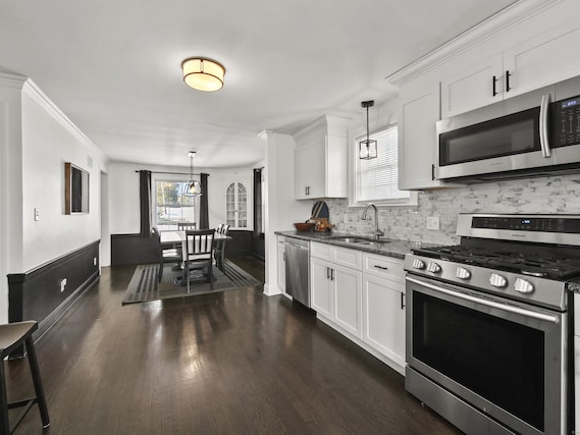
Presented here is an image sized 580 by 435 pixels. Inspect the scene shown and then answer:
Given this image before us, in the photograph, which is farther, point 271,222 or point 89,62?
point 271,222

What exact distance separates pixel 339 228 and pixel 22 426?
3.35m

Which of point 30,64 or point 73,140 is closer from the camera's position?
point 30,64

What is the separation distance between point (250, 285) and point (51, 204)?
2.84m

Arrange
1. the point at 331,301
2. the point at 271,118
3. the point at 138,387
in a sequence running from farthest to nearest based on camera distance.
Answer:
the point at 271,118 > the point at 331,301 > the point at 138,387

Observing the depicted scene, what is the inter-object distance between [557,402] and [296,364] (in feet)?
5.15

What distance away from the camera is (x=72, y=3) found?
154cm

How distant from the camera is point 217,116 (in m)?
3.49

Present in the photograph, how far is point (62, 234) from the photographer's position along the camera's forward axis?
334cm

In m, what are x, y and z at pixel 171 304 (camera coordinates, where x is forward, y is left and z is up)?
(3.73, 1.60, -1.17)

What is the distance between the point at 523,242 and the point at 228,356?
2.34 metres

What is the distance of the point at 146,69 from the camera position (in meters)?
2.28

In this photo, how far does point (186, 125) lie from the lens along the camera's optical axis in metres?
3.83

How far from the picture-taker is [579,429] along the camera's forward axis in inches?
47.3

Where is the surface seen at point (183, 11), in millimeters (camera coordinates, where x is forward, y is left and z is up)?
(1639, 628, 1215)

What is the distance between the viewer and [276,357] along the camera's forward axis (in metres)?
2.39

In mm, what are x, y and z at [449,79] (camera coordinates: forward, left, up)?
(2088, -1157, 1004)

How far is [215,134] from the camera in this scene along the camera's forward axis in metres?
4.33

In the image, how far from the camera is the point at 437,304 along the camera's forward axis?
175 centimetres

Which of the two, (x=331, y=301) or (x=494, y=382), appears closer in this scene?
(x=494, y=382)

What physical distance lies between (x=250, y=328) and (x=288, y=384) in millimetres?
1033

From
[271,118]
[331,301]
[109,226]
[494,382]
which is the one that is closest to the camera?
[494,382]

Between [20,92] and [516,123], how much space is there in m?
3.79
